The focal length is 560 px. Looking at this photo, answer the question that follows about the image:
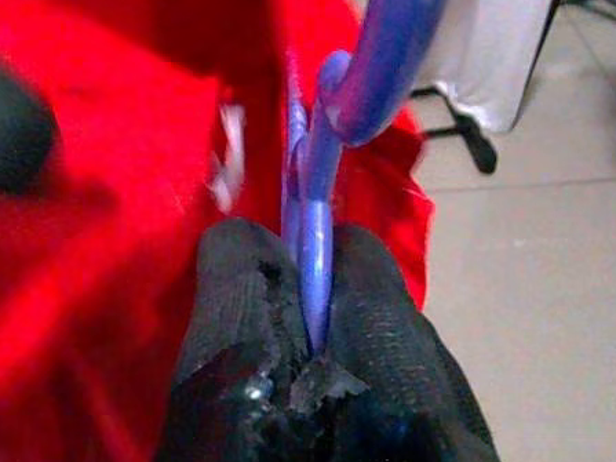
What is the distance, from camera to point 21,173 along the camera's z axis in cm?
7.2

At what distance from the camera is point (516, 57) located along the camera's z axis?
3.453 ft

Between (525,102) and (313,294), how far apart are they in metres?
1.313

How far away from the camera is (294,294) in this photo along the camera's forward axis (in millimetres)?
72

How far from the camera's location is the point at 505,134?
3.959 feet

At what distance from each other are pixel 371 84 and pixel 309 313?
0.031 metres

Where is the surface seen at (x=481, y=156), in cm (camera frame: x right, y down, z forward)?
(34.8, -15.0, 113.6)

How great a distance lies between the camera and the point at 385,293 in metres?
0.074

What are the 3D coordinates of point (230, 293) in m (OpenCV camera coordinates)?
(-0.010, 0.008, 0.069)

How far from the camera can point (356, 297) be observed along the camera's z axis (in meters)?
0.073

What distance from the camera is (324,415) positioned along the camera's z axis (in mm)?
61

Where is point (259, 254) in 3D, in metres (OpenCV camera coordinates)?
(-0.007, 0.003, 0.075)

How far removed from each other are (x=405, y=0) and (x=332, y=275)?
3.8 centimetres

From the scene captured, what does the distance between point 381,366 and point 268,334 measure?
1.3 centimetres

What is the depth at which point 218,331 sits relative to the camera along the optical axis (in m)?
0.065

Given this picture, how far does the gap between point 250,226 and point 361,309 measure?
0.069ft

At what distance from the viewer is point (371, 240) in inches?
3.39
